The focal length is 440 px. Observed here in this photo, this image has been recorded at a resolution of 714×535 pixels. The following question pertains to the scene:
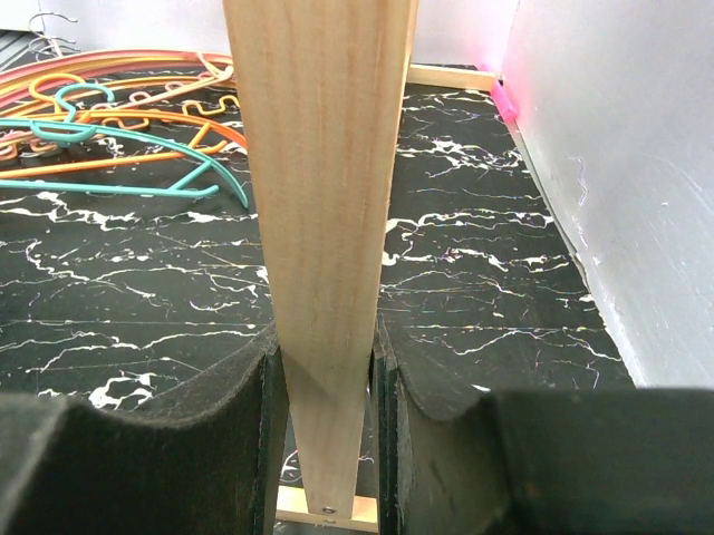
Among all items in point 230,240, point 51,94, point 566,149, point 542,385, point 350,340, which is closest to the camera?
point 350,340

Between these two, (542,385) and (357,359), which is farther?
(542,385)

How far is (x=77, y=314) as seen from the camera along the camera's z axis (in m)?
0.34

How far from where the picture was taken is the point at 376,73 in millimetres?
67

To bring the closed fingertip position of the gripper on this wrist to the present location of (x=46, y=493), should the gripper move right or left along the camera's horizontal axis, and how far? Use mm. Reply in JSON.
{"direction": "left", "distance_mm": 18}

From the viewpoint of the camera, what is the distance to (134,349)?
32.6 cm

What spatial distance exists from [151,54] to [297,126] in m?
0.63

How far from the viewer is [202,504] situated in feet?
0.21

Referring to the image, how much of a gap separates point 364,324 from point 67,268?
368 mm

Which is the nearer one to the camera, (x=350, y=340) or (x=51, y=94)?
(x=350, y=340)

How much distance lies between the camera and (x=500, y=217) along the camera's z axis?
450 mm

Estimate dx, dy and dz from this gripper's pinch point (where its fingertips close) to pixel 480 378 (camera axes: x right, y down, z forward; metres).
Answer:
(0.099, 0.062, 0.175)

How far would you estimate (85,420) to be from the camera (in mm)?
39

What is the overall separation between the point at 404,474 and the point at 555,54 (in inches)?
22.57

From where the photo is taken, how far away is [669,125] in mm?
332

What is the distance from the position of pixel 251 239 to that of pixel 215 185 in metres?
0.07

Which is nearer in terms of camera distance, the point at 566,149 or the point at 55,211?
the point at 55,211

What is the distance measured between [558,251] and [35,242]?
487 millimetres

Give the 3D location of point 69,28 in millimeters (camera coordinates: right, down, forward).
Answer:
(-455, -384, 685)

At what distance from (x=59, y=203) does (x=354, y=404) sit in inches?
17.15

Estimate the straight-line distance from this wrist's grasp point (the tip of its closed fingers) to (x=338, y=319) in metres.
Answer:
0.04

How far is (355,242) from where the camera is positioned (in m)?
0.09

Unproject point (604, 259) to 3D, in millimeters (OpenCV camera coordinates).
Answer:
(223, -11, 395)

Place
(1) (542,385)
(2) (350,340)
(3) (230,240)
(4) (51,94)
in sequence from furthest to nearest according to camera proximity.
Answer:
1. (4) (51,94)
2. (3) (230,240)
3. (1) (542,385)
4. (2) (350,340)

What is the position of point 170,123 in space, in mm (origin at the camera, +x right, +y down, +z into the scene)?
(-233, -184, 540)

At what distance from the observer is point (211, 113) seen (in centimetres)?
55.5

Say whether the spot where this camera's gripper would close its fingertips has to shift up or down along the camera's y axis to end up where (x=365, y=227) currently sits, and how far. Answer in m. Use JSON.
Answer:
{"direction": "up", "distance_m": 0.025}
